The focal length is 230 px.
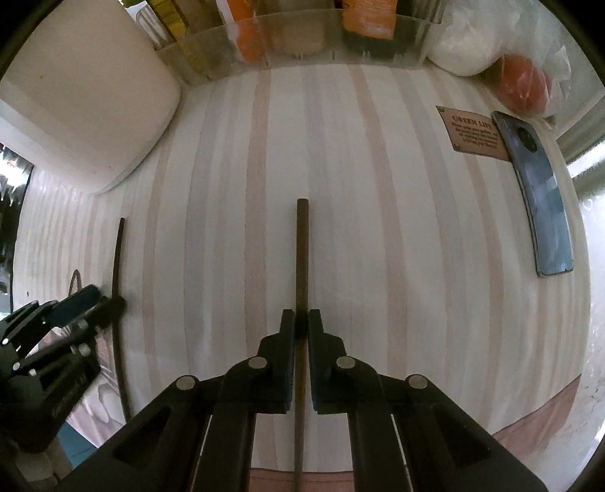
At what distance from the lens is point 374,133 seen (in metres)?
0.16

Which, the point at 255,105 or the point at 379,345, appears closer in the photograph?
the point at 379,345

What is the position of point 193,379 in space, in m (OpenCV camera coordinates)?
(-0.036, 0.042, 0.065)

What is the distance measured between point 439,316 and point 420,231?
0.06 meters

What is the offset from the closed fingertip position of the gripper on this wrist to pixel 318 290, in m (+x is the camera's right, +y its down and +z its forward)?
(0.010, -0.015, 0.013)

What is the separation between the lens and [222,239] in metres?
0.16

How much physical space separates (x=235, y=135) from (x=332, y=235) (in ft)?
0.38

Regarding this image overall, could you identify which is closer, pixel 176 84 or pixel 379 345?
pixel 379 345

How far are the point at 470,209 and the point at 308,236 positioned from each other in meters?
0.13

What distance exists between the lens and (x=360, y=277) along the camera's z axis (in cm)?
14.3

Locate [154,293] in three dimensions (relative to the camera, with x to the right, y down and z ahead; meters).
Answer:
(-0.116, 0.029, 0.157)

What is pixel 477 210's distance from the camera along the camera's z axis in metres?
0.14

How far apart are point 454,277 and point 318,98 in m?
0.18

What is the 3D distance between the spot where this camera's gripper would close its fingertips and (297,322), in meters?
0.004

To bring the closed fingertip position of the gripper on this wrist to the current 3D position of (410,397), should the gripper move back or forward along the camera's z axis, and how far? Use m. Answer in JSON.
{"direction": "back", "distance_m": 0.073}

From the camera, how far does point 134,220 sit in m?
0.17

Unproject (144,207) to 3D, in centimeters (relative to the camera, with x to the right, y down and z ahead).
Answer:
(-13.9, -4.3, 17.0)

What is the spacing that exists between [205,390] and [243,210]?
12.2cm

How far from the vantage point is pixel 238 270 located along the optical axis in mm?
152

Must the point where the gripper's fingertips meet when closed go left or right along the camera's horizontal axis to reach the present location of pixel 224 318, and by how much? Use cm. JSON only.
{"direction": "left", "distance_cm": 5.2}

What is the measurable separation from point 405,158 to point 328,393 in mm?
162

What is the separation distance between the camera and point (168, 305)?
15.4 centimetres

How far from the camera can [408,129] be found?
0.510ft

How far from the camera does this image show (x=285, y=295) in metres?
0.14
